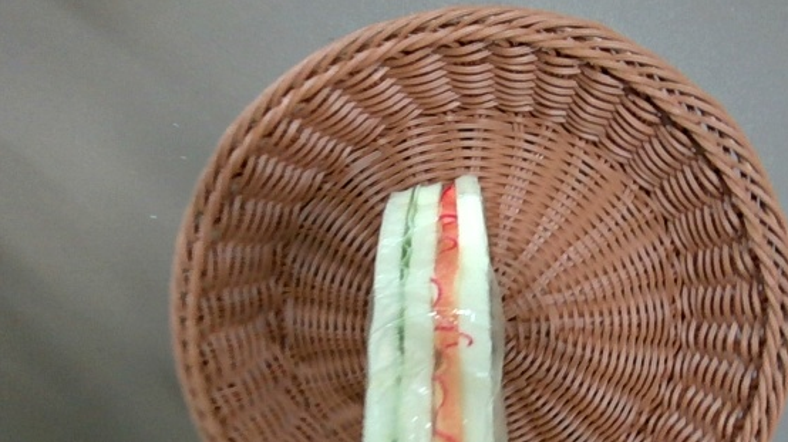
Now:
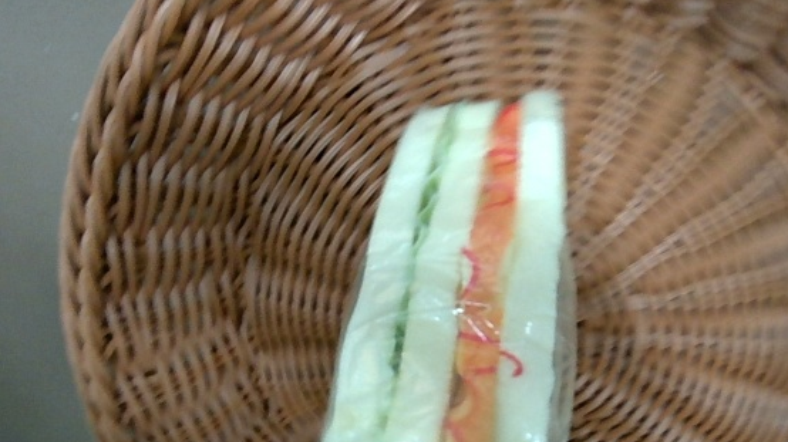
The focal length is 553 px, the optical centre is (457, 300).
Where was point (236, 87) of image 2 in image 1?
[274, 191]
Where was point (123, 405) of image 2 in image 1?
[217, 408]
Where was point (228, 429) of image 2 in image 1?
[284, 421]
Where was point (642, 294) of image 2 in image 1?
[550, 294]
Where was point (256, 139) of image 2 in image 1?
[286, 221]
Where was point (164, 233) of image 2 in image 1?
[233, 290]
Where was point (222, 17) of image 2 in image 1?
[266, 154]
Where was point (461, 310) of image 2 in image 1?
[434, 313]
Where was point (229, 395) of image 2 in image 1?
[282, 397]
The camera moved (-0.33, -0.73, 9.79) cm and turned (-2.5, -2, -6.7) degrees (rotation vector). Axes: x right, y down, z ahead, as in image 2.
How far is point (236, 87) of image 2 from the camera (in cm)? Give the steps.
Match in image 1: (274, 191)
Lens distortion: small
Without the rotation = (274, 191) rotated by (2.5, 2, 6.7) degrees = (309, 147)
Parallax in x = 309 - 236 = 73 px
Pixels from centre = 309 - 457 = -148 px
Depth = (focal length * move right - pixels from centre * move ahead) / parallax = (553 * (-0.33) - (-148) * 9.79) / 73 = (-182.49 - (-1448.92)) / 73 = 1266.43 / 73 = 17.3 cm
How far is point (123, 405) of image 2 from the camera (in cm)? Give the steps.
Match in image 1: (217, 408)
Lens distortion: small
Without the rotation = (217, 408) rotated by (2.5, 2, 6.7) degrees = (232, 355)
Parallax in x = 232 - 123 = 109 px
Pixels from centre = 232 - 457 = -225 px
Depth = (focal length * move right - pixels from centre * move ahead) / parallax = (553 * (-0.33) - (-225) * 9.79) / 109 = (-182.49 - (-2202.75)) / 109 = 2020.26 / 109 = 18.5 cm
